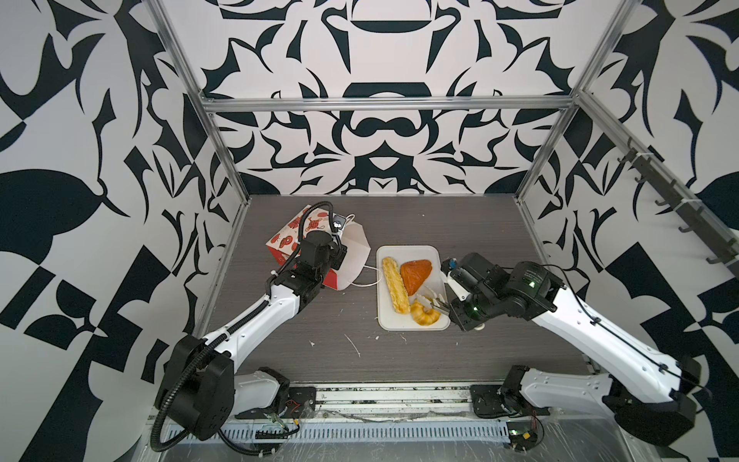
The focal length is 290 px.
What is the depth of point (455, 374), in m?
0.800
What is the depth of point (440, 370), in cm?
80.8
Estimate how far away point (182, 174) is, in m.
0.881
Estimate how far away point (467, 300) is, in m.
0.596
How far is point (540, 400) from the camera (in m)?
0.621
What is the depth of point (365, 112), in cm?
99.7
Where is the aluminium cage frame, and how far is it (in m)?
(211, 105), 0.947 m
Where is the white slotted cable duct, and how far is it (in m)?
(230, 433), 0.711 m
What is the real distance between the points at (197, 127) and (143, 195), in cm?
35.7
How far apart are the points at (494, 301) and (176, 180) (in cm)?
89.8
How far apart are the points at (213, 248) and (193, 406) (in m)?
0.746
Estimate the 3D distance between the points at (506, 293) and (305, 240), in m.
0.397
